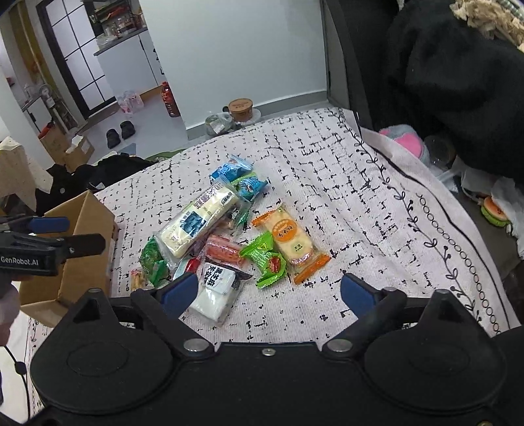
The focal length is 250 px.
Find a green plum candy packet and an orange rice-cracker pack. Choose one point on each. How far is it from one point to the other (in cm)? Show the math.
Green plum candy packet: at (271, 263), depth: about 27.7 cm
Orange rice-cracker pack: at (293, 243), depth: about 28.2 cm
Gap in the image plane: about 3.4 cm
Depth gap = 28.2 - 27.7 = 0.5 cm
Distance = sqrt(gap in the image plane^2 + depth gap^2) = sqrt(3.4^2 + 0.5^2) = 3.4 cm
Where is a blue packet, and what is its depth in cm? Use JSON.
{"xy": [237, 167], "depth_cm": 38.1}
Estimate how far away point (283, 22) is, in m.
1.019
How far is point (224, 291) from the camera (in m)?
0.256
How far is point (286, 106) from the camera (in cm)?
142.2
